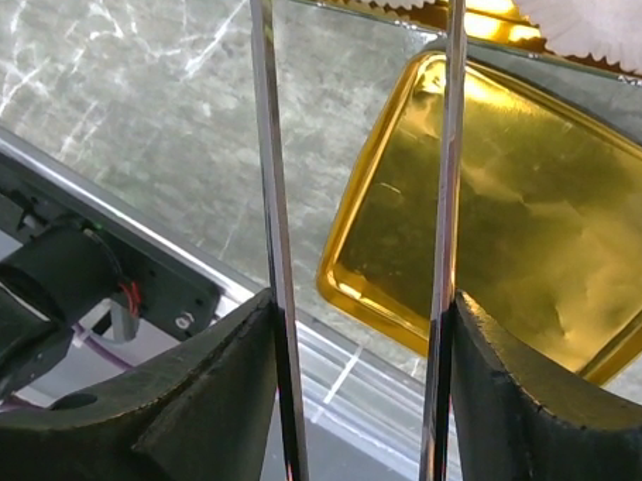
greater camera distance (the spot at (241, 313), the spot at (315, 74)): The spot at (315, 74).
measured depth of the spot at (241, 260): 38.3 cm.
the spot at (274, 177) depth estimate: 13.2 cm.
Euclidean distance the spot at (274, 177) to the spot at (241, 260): 25.6 cm.
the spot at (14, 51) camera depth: 36.7 cm.
